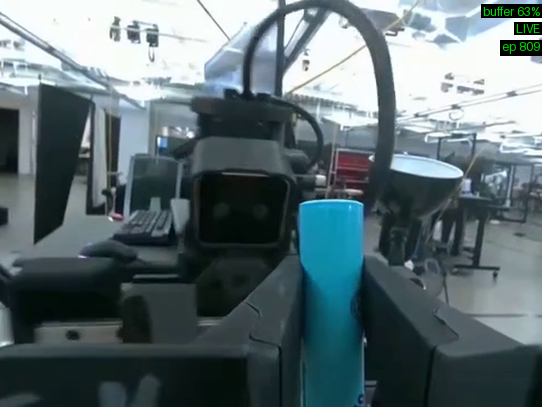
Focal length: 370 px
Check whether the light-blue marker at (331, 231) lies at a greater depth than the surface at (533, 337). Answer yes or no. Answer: no
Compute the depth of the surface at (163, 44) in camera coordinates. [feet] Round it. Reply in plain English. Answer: The z-distance from the camera to the surface at (163, 44) is 16 feet.
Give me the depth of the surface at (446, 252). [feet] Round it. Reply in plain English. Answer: From where the picture was taken, the surface at (446, 252) is about 14 feet away.
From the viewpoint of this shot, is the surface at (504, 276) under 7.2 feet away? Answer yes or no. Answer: no
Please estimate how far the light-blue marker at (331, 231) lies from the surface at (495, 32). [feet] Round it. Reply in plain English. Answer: Measured in 3D, the distance from the light-blue marker at (331, 231) to the surface at (495, 32) is 17 feet.
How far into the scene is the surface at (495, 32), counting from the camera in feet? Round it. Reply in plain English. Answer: The range from the camera to the surface at (495, 32) is 13 feet.
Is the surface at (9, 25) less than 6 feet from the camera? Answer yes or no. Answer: no
